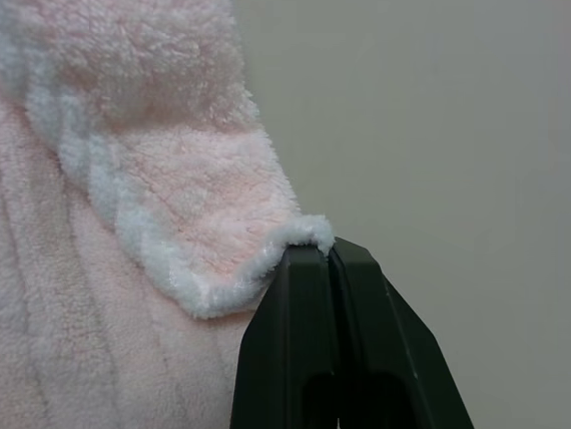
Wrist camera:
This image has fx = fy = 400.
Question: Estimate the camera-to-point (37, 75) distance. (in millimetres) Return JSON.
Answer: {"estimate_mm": 75}

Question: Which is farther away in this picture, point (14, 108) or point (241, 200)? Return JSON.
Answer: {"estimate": "point (241, 200)"}

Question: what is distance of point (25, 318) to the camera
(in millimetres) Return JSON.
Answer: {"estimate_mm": 78}

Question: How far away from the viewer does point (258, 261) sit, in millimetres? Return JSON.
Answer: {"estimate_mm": 84}

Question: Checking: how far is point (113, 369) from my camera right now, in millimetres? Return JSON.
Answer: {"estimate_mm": 83}

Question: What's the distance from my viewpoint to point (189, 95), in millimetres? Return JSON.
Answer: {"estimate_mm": 95}

